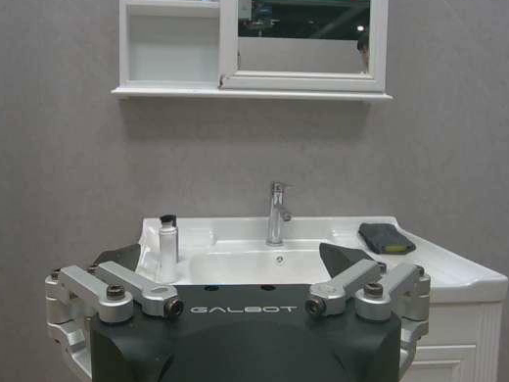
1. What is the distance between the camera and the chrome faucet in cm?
108.6
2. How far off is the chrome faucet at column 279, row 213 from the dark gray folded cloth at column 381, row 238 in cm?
28.7
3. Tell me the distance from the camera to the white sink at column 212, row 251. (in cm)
106.0
